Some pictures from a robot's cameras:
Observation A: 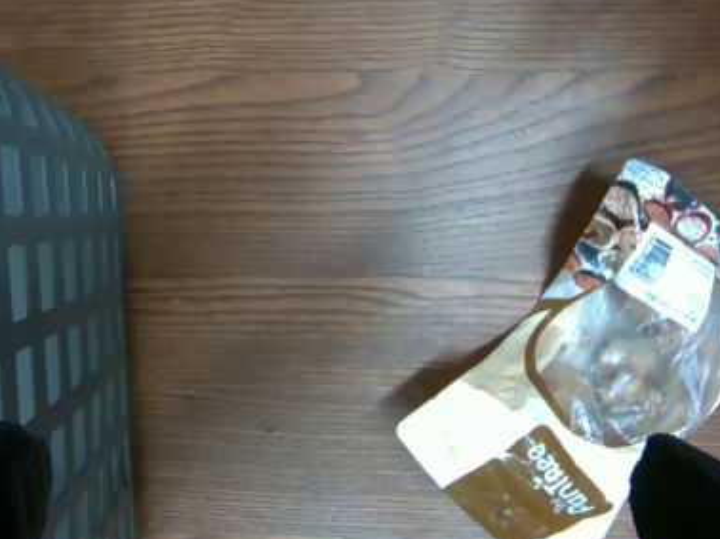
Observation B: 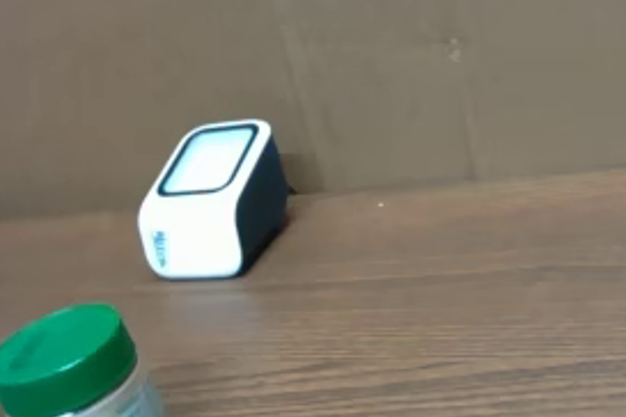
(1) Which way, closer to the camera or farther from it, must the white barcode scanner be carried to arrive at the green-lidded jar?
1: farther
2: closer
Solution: 2
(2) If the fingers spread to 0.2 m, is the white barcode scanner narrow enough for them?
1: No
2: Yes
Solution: 2
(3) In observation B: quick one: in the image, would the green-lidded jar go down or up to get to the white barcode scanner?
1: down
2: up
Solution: 2
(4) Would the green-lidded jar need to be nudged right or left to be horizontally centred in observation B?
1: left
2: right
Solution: 2
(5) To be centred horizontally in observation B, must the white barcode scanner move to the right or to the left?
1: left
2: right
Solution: 2
